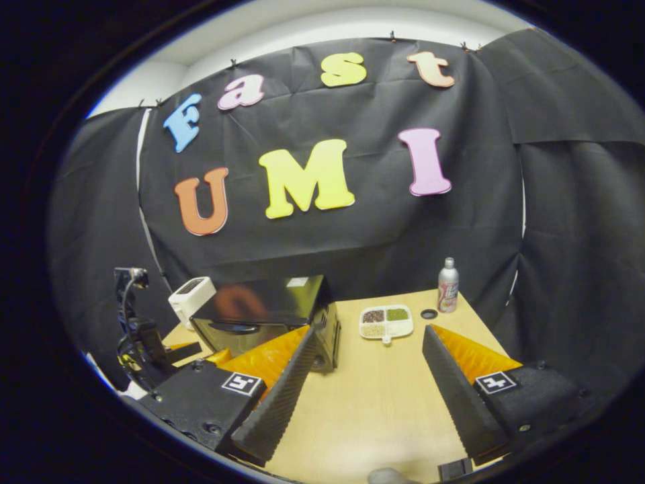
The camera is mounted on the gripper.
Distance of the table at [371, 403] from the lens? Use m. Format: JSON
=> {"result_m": 0.323}
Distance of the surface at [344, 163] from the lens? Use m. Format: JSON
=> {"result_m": 0.739}
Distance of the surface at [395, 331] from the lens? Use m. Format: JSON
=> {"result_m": 0.531}
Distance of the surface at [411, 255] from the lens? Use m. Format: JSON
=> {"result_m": 0.752}
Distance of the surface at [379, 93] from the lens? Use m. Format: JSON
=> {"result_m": 0.641}
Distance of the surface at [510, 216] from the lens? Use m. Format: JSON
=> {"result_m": 0.619}
